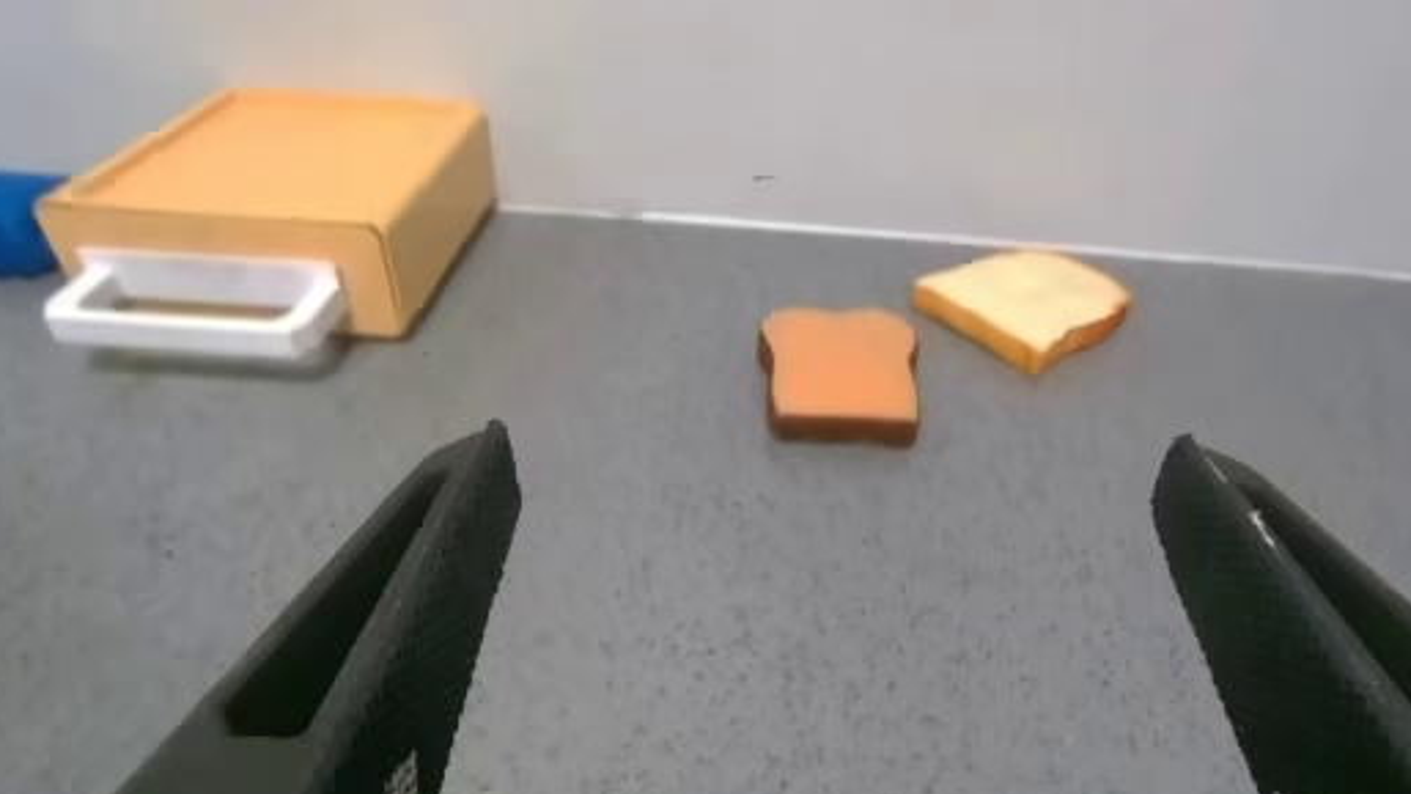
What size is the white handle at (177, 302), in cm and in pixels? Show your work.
Physical span ≈ 15.2 cm
Edges: (57, 295), (344, 312)
Span in pixels = √((344 − 57)² + (312 − 295)²) = 288 px
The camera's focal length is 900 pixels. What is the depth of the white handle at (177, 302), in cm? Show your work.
Distance from the camera = focal length × physical span / span in pixels = 900 × 15.2 / 288 = 47.5 cm
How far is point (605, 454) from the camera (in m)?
0.48
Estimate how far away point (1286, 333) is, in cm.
62.7
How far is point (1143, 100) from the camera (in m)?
0.64
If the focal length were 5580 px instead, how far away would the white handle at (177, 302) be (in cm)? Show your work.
Distance from the camera = focal length × physical span / span in pixels = 5580 × 15.2 / 288 = 294.5 cm
